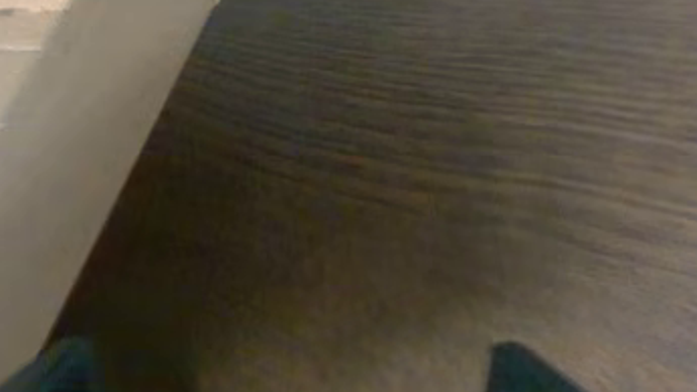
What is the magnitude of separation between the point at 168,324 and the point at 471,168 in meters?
0.121

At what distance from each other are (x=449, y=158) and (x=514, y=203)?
0.080ft

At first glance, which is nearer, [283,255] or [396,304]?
[396,304]

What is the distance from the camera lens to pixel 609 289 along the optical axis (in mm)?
181

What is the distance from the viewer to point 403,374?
0.199m

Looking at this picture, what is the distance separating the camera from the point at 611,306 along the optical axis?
18.0 cm

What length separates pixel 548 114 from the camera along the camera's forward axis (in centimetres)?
19.9

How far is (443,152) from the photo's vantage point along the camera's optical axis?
20.9 cm

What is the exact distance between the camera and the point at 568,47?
0.659ft

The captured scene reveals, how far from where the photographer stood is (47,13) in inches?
7.45

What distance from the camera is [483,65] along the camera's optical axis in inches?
8.29

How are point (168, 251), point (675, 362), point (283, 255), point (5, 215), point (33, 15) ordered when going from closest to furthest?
point (5, 215), point (675, 362), point (33, 15), point (283, 255), point (168, 251)

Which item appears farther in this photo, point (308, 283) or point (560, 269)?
point (308, 283)

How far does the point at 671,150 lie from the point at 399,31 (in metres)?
0.093

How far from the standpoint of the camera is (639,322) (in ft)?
0.580

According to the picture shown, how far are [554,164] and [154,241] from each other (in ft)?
0.485

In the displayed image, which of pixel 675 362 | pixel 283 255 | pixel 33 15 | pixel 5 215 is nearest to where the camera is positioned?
pixel 5 215

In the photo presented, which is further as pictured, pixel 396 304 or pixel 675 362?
pixel 396 304

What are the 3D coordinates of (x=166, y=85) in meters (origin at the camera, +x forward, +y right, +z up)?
(0.162, -0.046, 0.028)

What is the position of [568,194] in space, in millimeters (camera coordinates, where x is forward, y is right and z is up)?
(191, 62, 1)

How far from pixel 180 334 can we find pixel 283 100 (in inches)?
3.62

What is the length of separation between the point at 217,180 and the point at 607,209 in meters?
0.134

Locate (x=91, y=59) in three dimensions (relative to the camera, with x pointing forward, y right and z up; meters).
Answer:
(0.138, -0.057, 0.030)
